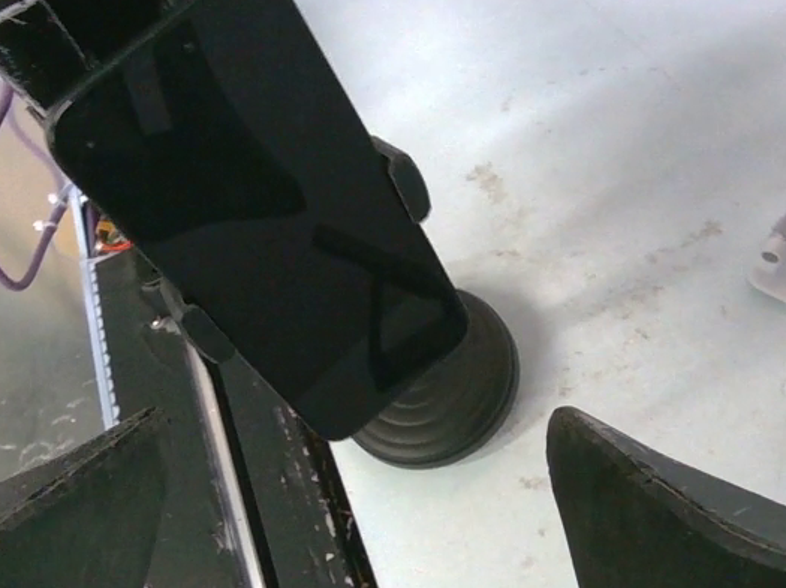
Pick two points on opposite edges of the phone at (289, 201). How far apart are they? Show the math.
Actual size ~ 6.9 cm
Opposite edges: (178, 288), (370, 139)
Apparent size = sqrt((370 - 178)**2 + (288 - 139)**2) = 243 px
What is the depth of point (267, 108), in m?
0.169
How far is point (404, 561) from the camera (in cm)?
35.5
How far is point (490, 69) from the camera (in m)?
0.489
